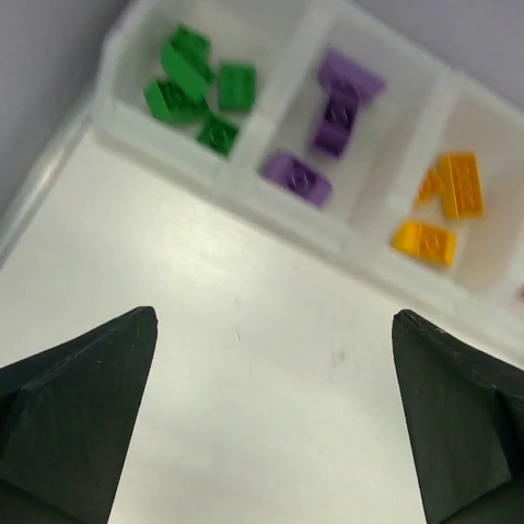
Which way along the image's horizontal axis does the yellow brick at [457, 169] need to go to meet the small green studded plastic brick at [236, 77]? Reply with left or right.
left
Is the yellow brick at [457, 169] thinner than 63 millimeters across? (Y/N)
Y
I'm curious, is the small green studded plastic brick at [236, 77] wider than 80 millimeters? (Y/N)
N
